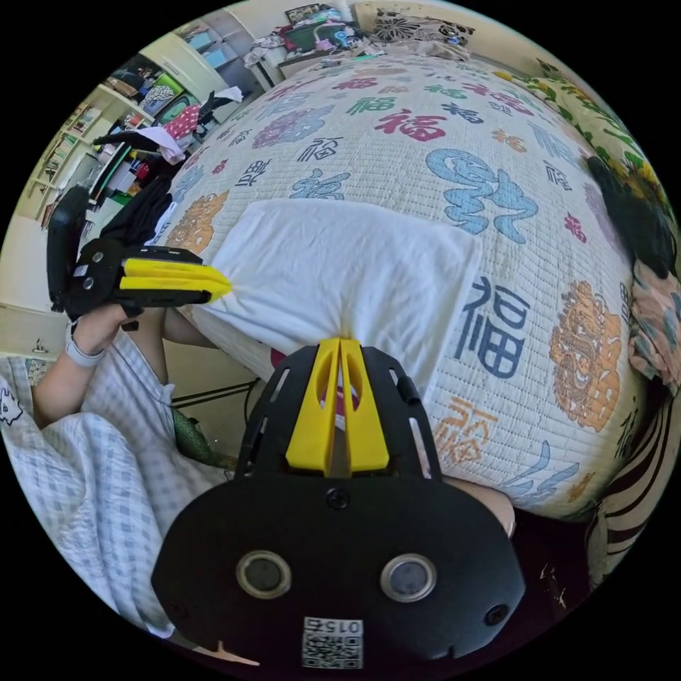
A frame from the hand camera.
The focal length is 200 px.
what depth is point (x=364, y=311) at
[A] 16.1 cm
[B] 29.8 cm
[A]
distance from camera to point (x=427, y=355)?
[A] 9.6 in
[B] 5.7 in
[B]
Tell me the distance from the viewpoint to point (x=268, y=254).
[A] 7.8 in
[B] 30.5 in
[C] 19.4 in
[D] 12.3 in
[A]
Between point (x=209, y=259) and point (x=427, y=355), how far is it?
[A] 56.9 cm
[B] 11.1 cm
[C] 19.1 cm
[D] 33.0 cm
[D]
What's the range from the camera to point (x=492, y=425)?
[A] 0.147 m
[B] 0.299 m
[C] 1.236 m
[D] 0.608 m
[A]
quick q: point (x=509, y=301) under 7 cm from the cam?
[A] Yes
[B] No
[B]
